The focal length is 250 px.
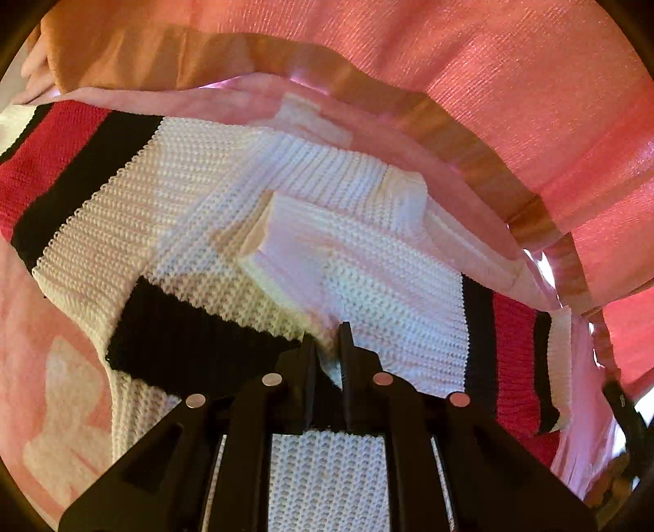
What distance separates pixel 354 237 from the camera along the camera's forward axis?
0.155 meters

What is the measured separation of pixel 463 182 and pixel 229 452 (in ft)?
1.074

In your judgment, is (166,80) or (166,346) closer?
(166,346)

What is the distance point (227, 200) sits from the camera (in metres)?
0.131

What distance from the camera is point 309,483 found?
8.7cm

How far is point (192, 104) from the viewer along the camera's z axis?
168 mm

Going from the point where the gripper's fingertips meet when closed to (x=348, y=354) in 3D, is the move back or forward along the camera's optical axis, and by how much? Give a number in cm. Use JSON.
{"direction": "back", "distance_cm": 3.4}

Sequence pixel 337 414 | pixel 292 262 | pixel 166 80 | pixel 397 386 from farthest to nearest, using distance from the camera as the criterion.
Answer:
pixel 166 80, pixel 292 262, pixel 337 414, pixel 397 386

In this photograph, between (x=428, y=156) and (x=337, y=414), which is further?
(x=428, y=156)

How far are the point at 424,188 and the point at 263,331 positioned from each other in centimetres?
17.4

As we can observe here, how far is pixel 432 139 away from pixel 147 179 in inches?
10.57

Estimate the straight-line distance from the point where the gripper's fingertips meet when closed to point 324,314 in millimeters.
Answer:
12

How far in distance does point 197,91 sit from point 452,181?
29.4 centimetres

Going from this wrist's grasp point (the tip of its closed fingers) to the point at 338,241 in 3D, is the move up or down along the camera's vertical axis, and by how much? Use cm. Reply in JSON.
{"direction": "up", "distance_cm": 5.0}

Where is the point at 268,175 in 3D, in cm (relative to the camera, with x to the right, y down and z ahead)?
(-3.6, -5.8, 15.0)

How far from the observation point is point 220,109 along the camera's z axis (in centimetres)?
17.8

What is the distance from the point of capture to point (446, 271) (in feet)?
0.603

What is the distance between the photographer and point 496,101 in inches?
6.13

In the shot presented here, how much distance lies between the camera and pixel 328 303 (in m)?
0.130

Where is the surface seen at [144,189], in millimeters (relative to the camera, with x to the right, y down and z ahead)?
(-109, -46, 116)

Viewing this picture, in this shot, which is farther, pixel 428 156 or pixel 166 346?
pixel 428 156

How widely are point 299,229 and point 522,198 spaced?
30.4 cm

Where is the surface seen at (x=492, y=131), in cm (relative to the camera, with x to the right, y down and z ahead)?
(16.9, -13.9, 18.7)

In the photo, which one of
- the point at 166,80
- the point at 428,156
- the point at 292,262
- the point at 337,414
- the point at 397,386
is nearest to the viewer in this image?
the point at 397,386

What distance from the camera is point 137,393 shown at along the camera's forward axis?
0.076m

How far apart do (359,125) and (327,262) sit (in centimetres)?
17.2

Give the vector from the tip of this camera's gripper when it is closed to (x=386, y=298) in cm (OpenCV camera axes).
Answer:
(3.6, -1.7, 1.5)
